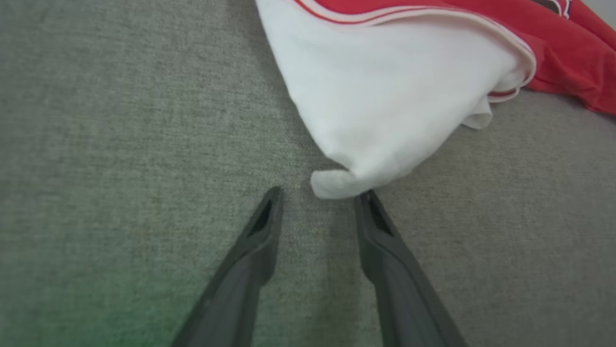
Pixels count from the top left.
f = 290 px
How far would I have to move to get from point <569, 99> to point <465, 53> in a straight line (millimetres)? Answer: approx. 122 millimetres
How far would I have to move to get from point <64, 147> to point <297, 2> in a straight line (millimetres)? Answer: approx. 99 millimetres
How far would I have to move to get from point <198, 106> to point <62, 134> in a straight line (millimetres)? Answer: approx. 39 millimetres
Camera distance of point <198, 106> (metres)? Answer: approx. 0.10 metres
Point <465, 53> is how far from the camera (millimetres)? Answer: approx. 129 millimetres
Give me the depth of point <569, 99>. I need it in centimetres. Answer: approx. 19 centimetres
